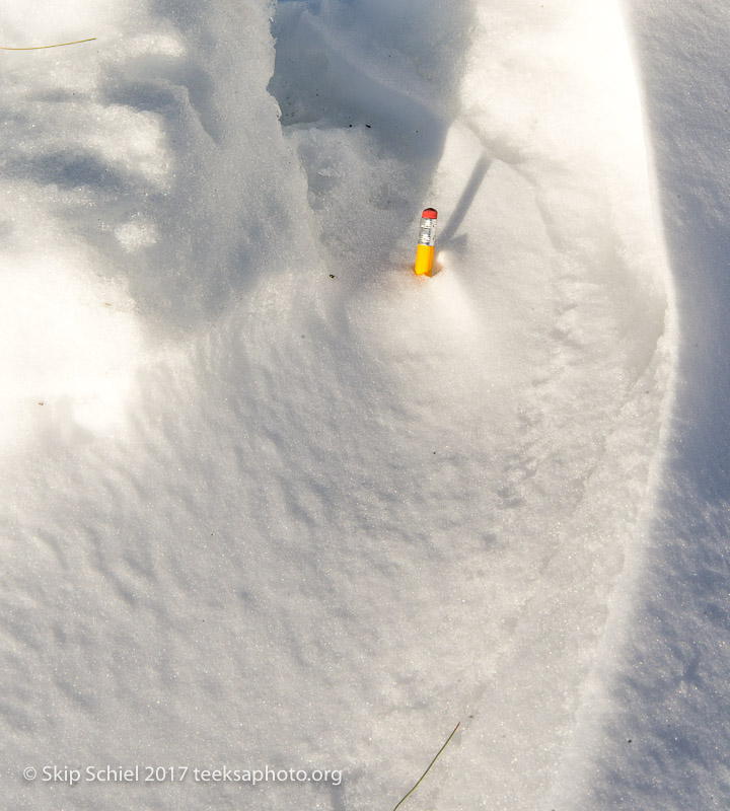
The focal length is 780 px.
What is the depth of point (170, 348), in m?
0.295
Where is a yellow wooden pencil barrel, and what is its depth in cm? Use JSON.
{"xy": [426, 242], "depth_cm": 31.6}
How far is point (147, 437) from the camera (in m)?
0.290
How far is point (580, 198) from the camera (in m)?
0.334
